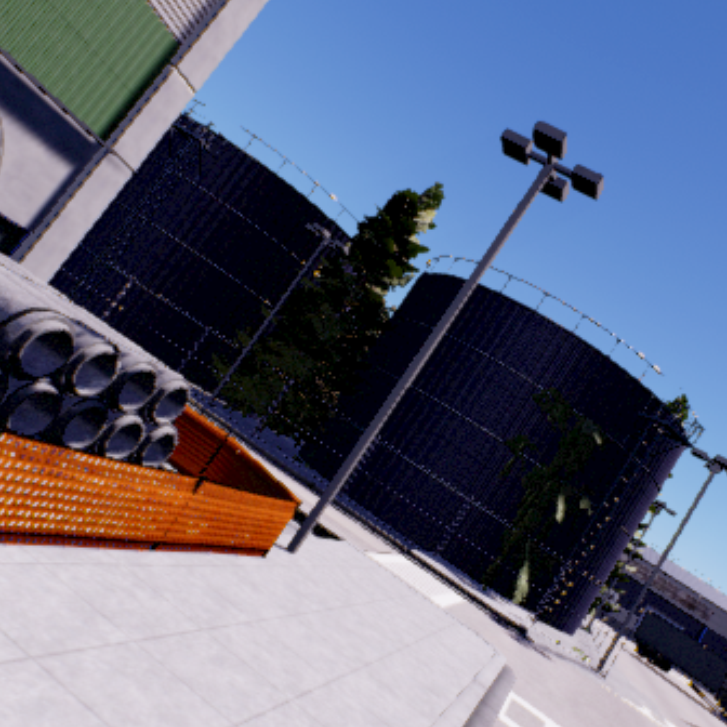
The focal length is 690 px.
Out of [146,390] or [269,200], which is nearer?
[146,390]

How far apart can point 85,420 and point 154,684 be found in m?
7.45

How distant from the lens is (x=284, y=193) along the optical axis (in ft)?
134

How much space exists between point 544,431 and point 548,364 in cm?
319

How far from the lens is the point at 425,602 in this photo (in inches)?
686

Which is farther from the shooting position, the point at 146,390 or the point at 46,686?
the point at 146,390

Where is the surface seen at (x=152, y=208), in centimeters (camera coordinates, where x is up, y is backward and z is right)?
(833, -4053, -1104)

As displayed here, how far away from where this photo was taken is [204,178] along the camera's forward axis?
1592 inches

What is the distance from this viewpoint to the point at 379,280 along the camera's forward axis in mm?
37868

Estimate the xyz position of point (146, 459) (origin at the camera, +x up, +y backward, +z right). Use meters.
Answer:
(-1.94, -14.50, -4.14)

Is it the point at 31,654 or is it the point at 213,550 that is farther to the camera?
the point at 213,550

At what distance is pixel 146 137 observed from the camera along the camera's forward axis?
1785 cm

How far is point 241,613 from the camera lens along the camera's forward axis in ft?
29.5

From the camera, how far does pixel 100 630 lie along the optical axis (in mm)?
6531

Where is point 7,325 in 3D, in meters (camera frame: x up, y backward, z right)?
(0.49, -10.51, -4.76)

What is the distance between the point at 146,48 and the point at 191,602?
13.3m

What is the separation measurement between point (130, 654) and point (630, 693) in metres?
26.2

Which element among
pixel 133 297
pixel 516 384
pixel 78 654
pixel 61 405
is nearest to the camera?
pixel 78 654

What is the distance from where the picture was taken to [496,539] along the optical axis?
101 ft

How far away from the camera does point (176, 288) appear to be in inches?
1569

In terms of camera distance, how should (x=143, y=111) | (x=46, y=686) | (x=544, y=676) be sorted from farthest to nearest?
(x=544, y=676) → (x=143, y=111) → (x=46, y=686)

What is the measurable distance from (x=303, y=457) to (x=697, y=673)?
114 ft

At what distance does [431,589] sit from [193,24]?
17084 mm
